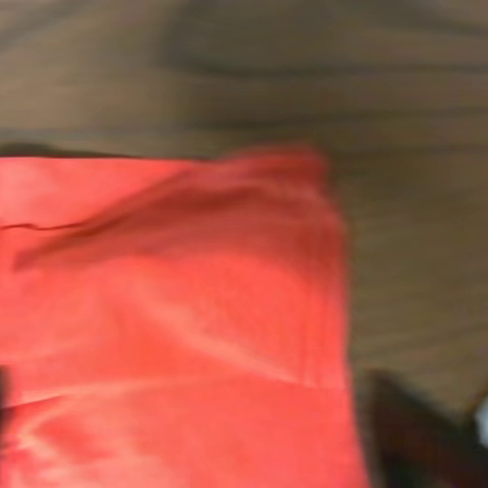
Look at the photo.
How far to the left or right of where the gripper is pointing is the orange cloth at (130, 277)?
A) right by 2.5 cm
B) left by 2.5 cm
B)

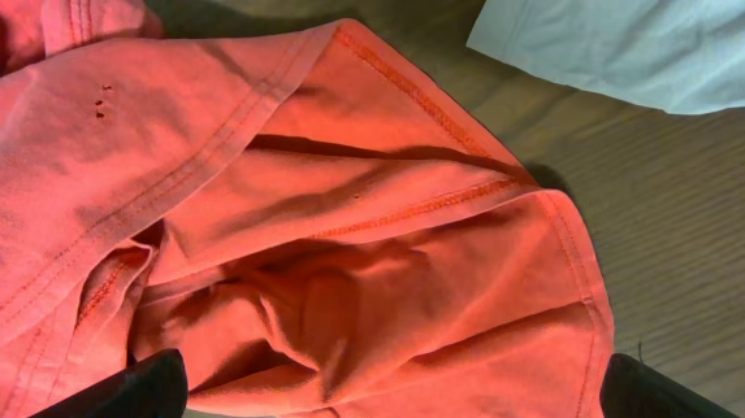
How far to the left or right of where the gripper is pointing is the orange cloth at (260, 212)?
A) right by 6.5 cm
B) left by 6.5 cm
B)

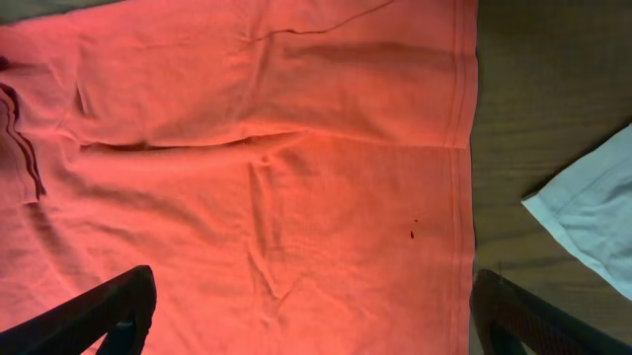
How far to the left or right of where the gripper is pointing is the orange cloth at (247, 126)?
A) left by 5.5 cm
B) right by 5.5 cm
A)

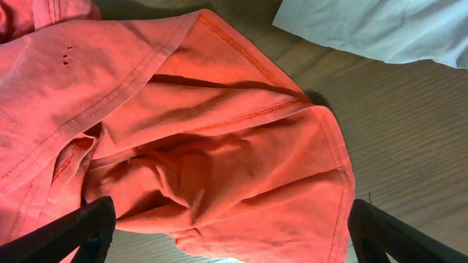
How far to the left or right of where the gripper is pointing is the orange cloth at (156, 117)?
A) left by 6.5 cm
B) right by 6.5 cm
A)

